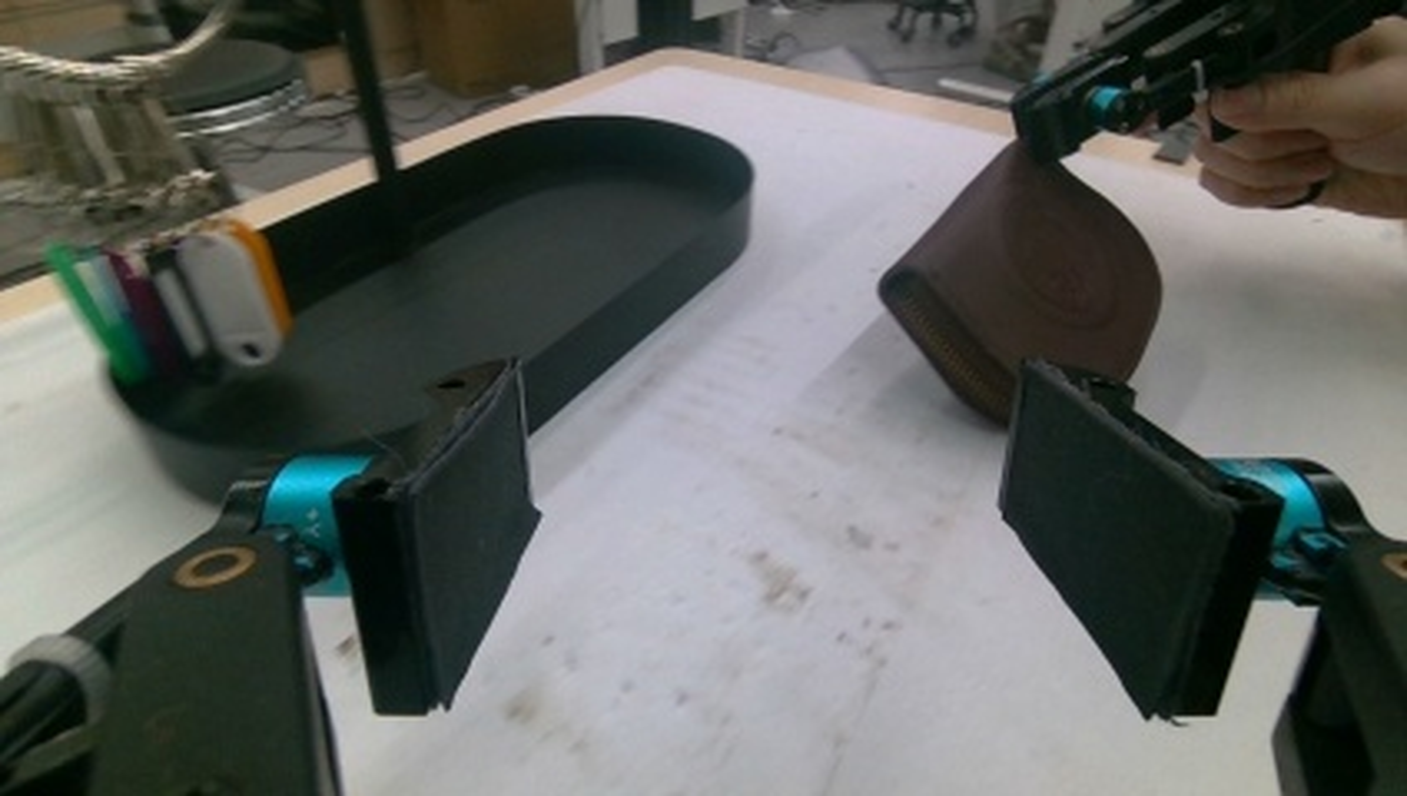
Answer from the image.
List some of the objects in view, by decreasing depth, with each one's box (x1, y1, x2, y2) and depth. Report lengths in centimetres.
black stool: [159, 40, 309, 139]; 91.0 cm
black oval tray: [113, 116, 753, 501]; 35.4 cm

